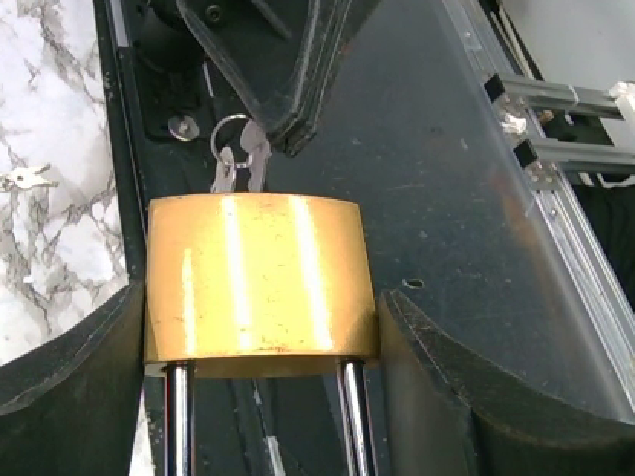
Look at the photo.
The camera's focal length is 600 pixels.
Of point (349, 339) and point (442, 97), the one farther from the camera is point (442, 97).
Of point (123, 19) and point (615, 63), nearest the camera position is point (123, 19).
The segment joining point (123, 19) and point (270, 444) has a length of 42.4 cm.
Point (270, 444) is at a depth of 45.7 cm.
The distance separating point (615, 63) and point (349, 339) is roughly 247.4 cm.
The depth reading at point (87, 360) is 9.7 cm.
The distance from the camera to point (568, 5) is 239.6 cm.
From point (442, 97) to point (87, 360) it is 74.8 cm.
